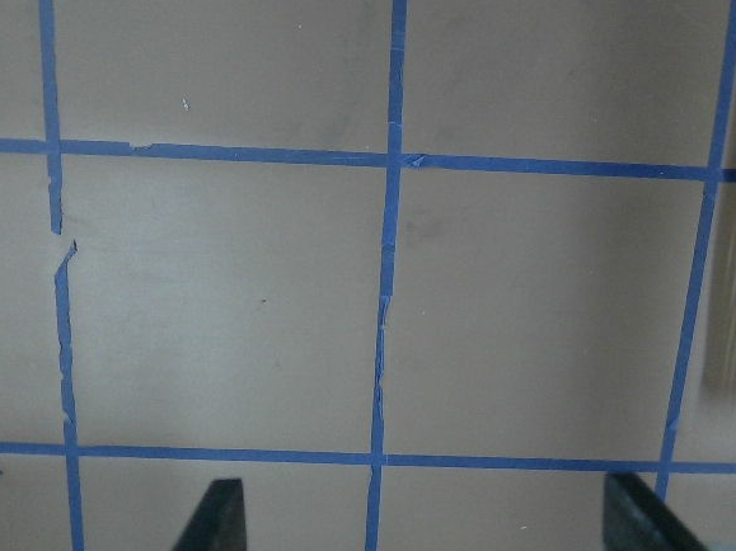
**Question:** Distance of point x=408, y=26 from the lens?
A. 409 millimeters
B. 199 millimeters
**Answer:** A

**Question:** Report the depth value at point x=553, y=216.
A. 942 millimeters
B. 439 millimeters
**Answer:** B

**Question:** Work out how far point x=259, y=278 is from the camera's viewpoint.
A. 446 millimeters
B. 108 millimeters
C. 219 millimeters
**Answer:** A

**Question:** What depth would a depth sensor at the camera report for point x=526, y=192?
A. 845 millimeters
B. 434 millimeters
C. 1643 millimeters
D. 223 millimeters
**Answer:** B

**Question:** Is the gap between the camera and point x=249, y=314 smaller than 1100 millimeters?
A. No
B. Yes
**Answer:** B

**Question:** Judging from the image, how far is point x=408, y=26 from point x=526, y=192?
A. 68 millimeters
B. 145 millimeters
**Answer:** B

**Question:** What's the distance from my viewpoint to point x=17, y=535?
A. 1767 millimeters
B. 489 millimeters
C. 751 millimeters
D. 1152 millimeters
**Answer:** B

